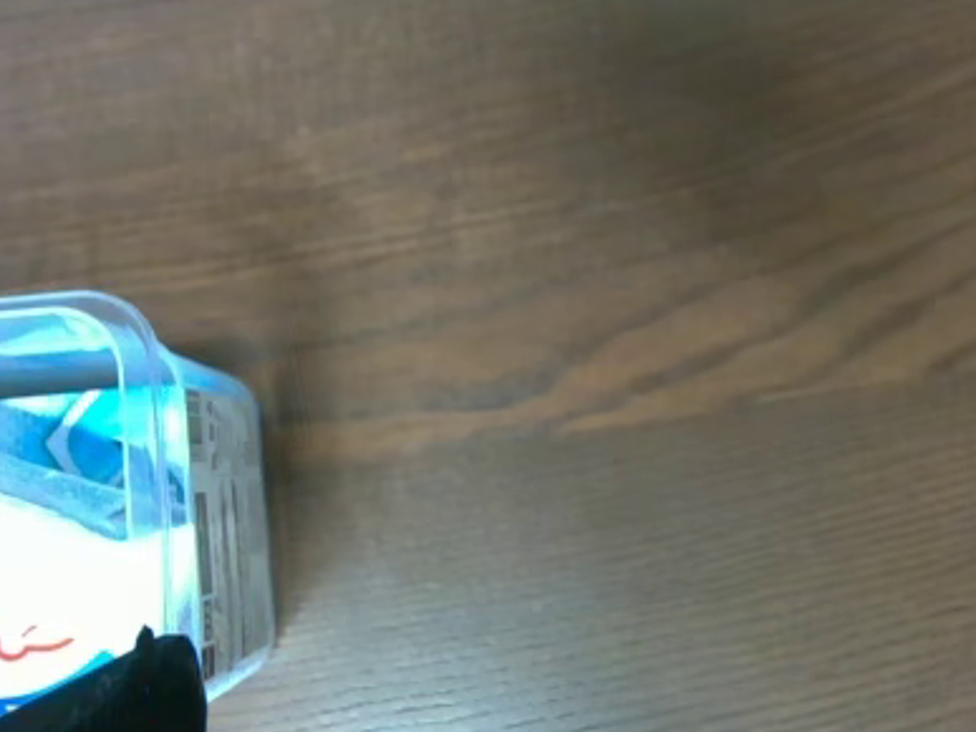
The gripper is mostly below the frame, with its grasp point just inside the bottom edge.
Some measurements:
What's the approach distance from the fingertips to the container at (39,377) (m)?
0.177 m more.
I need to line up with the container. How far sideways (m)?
It's 0.190 m to the left.
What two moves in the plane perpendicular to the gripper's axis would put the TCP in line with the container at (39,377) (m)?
You'd move 0.190 m to the left and 0.032 m down.
